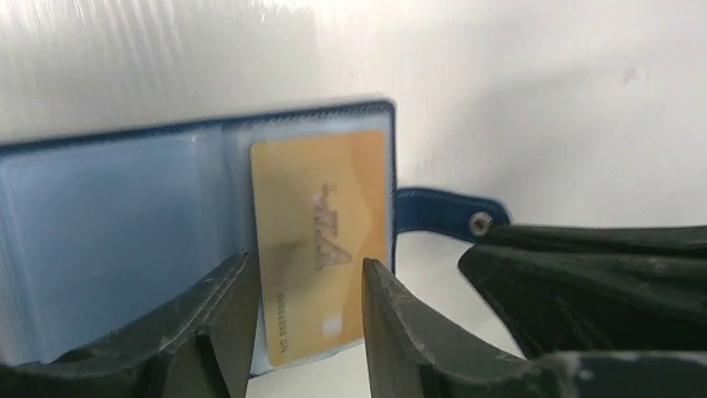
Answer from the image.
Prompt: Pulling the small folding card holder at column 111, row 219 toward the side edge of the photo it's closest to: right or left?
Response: Left.

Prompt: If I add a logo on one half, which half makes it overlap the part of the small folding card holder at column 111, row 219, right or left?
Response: Left.

